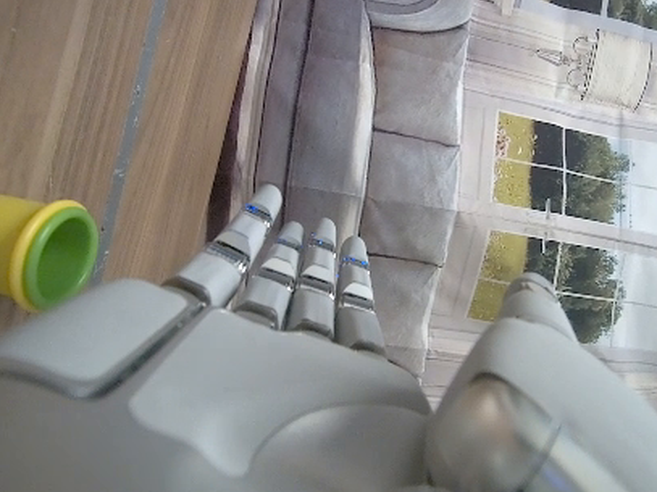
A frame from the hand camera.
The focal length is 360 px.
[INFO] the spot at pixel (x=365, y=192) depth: 21.5 in
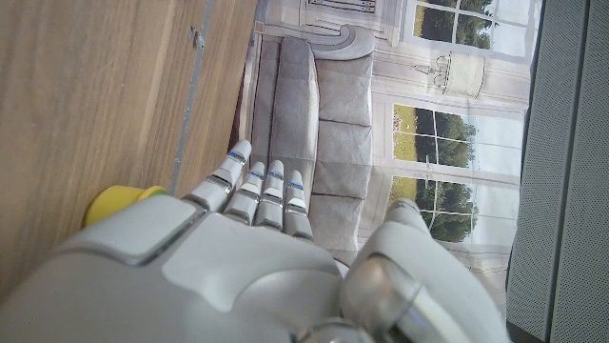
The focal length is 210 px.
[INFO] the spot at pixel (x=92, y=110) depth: 5.8 in
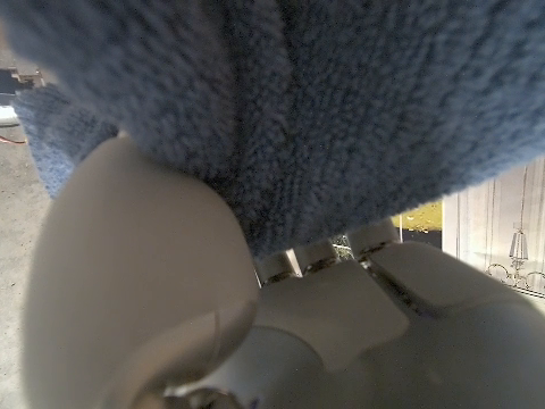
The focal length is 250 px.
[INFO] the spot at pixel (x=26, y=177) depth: 22.7 in
